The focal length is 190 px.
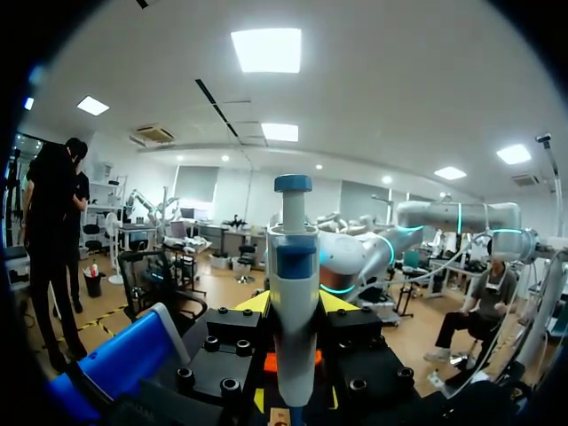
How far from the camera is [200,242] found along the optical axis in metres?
2.03

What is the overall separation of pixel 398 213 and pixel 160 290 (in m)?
1.47

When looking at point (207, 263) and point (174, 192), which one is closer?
point (207, 263)

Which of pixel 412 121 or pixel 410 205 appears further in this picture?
pixel 412 121

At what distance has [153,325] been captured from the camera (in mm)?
166

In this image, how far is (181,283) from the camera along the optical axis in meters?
2.21

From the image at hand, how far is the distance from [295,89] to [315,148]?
1861 millimetres

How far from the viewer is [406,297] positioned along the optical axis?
2769 mm

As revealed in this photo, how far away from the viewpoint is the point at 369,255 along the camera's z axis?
47.4cm

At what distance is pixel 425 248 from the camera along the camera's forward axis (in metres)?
4.61

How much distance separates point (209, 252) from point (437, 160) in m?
5.77

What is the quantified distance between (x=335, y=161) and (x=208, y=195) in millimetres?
3675

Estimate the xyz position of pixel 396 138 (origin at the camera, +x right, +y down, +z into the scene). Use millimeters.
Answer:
(1660, -1339, 2490)

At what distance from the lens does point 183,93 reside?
1.69 metres

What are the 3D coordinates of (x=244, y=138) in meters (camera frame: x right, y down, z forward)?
(-0.944, -1.623, 3.339)

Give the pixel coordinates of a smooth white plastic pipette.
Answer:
[294,301]

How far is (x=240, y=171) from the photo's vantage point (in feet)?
16.91

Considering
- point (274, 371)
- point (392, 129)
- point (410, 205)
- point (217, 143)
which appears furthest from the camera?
point (217, 143)
